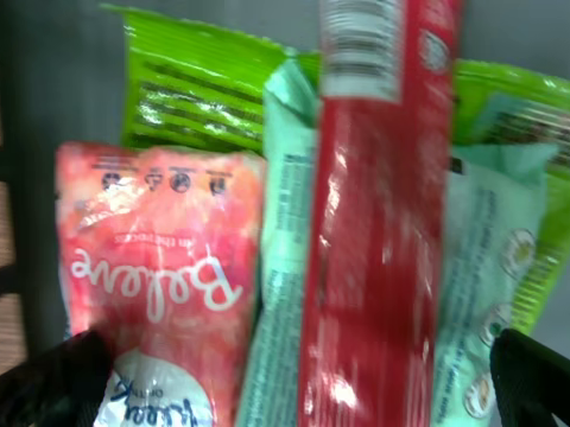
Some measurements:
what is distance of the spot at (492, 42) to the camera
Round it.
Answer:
It's about 5 in away.
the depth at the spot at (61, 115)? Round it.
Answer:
It's about 5 in away.
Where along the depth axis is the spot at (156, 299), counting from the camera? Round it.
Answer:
Approximately 4 in.
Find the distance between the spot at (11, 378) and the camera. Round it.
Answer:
Estimated at 3 in.
